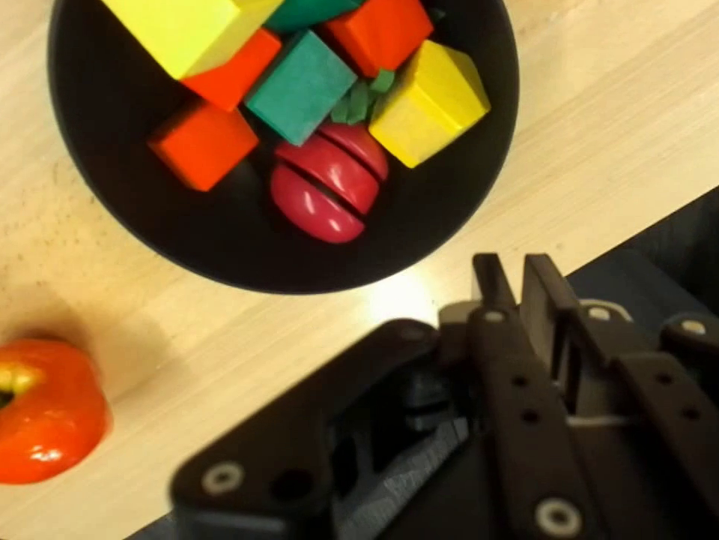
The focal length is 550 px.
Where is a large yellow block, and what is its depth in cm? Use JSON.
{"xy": [183, 33], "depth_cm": 16.5}
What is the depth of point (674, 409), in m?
0.088
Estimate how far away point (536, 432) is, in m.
0.082
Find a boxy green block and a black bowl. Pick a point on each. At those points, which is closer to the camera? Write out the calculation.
Boxy green block: at (298, 90), depth ≈ 21.5 cm
Black bowl: at (228, 247), depth ≈ 23.7 cm
Depths: 21.5 < 23.7
Closer: boxy green block
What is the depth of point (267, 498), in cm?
8.1
